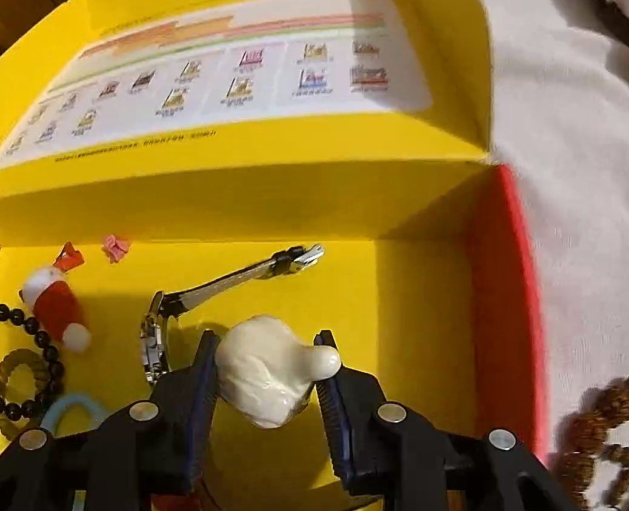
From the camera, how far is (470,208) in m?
0.146

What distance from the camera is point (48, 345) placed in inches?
6.26

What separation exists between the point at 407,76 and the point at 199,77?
0.359ft

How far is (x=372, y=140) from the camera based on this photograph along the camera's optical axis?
134 millimetres

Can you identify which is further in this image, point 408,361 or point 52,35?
point 52,35

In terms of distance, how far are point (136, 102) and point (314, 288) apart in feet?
0.458

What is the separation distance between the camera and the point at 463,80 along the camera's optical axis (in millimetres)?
137

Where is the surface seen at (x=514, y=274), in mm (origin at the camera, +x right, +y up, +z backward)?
(65, -6, -109)

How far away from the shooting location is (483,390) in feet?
0.417

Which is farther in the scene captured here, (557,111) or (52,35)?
(52,35)

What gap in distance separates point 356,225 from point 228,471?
117 millimetres

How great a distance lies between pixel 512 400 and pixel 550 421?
55 millimetres

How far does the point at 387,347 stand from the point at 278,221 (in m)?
0.071

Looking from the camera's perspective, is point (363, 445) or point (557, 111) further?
point (557, 111)

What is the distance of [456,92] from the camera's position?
0.145 m

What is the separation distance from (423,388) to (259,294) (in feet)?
0.270

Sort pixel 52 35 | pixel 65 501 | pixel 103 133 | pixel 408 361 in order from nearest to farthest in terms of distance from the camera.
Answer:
pixel 65 501 → pixel 408 361 → pixel 103 133 → pixel 52 35

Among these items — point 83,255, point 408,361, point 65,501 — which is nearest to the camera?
point 65,501

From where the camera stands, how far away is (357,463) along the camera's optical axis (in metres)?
0.067

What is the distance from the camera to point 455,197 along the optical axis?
0.464ft

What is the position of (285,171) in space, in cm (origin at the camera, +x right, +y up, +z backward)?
(-1.1, 3.1, -13.8)

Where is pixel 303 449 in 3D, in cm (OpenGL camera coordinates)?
(-0.2, -7.6, -13.3)

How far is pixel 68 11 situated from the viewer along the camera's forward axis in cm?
25.1
